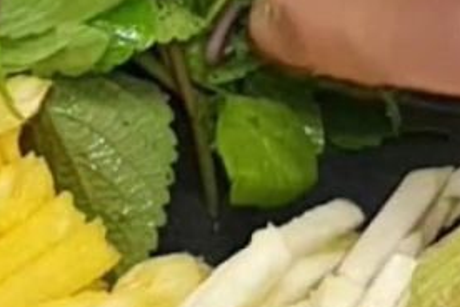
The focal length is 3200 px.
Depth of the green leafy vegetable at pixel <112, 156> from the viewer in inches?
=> 19.2 in.
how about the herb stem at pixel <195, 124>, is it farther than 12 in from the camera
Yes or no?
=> Yes.
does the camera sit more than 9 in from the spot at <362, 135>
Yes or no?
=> Yes.
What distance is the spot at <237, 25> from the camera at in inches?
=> 19.7 in.
